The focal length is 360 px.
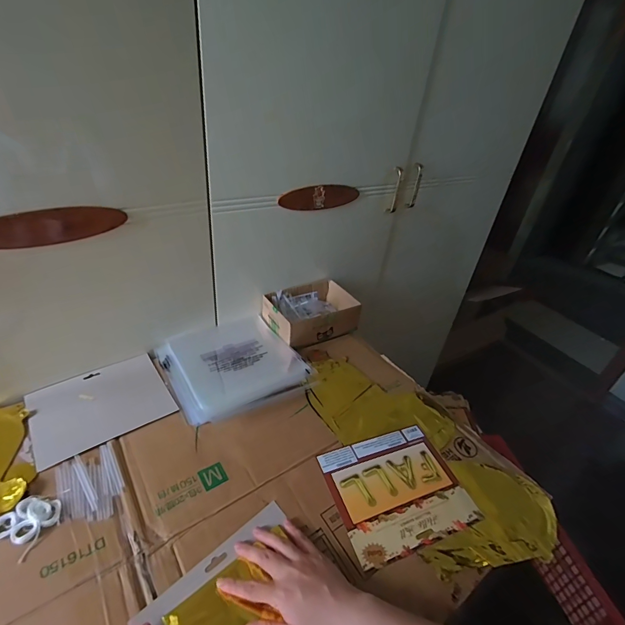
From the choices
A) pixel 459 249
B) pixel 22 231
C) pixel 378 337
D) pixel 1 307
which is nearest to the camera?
pixel 22 231

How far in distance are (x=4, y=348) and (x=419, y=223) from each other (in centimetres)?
111.9

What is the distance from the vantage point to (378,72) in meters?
0.813

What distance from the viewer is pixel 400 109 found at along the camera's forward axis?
81.7 cm

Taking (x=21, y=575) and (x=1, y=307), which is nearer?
(x=21, y=575)

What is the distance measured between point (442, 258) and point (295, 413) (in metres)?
0.884

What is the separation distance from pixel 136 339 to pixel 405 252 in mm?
911

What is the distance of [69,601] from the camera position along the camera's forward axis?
386mm

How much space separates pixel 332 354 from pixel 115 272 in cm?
44.5

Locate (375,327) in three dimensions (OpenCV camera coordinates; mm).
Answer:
(249, 61, 1430)

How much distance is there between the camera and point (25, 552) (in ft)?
1.369

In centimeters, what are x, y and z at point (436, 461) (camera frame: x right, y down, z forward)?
(19.9, 23.9, 57.9)

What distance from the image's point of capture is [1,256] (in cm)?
53.6

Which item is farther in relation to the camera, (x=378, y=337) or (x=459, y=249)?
(x=378, y=337)

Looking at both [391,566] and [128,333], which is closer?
[391,566]

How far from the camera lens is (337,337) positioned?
808mm

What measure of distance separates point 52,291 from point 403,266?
1.034 m

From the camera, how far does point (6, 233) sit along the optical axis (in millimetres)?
476

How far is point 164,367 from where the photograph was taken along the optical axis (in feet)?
2.194

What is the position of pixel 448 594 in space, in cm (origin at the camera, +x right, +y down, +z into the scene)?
(16.5, 34.1, 43.7)

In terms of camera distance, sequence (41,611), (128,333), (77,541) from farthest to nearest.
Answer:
(128,333) → (77,541) → (41,611)

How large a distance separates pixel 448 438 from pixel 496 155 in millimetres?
809

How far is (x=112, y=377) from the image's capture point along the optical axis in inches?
25.20
